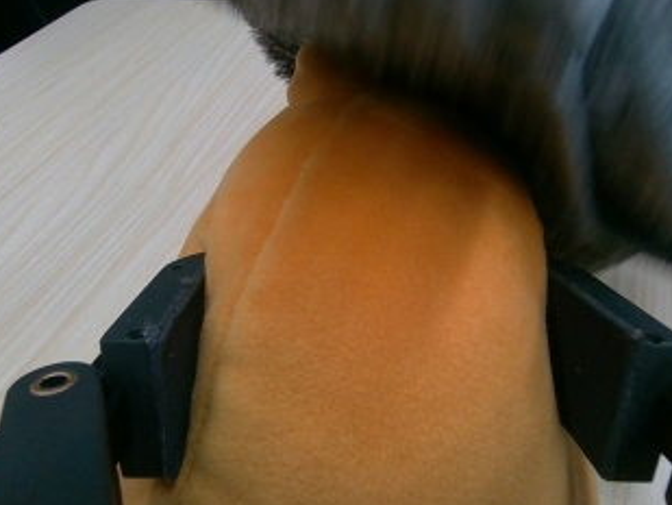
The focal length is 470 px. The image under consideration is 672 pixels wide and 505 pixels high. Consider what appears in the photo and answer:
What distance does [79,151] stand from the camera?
31.5 cm

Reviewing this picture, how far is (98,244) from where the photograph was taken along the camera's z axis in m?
0.251

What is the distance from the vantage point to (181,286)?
0.263ft

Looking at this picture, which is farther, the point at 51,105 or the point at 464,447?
the point at 51,105

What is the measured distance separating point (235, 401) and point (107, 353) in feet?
0.063

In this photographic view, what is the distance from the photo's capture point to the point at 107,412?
0.208ft

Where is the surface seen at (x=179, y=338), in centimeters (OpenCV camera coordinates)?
(-2.4, 1.3, 7.2)

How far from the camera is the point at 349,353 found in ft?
0.221

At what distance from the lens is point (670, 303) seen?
19.0 cm

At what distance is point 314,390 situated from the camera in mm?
67

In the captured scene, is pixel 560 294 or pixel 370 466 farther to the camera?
pixel 560 294

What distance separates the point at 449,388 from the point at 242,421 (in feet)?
0.098

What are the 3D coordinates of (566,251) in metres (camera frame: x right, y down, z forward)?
(0.055, 0.000, 0.114)

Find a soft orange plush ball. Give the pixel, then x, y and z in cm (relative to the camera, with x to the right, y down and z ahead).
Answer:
(377, 318), at (0.6, 1.0, 6.9)

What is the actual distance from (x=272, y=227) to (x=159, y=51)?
1.304 ft

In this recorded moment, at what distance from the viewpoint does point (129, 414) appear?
0.221 feet

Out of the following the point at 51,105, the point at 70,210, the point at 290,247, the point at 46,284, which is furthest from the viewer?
the point at 51,105

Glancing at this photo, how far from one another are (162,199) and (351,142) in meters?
0.216
